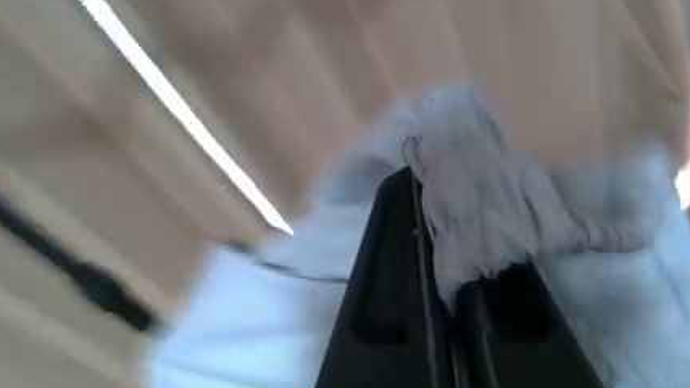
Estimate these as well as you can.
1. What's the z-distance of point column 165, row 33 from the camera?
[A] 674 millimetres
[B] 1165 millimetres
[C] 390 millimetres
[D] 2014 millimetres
[A]
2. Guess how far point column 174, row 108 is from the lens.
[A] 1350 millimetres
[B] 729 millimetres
[B]
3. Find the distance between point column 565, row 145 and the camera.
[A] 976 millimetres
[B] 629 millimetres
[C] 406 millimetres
[A]
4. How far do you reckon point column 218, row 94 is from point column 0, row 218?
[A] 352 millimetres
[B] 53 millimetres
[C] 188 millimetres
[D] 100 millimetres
[A]
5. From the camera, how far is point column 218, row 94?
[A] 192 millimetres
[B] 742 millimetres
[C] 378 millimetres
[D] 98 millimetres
[B]
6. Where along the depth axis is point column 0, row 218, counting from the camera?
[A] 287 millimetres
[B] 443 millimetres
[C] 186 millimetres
[B]
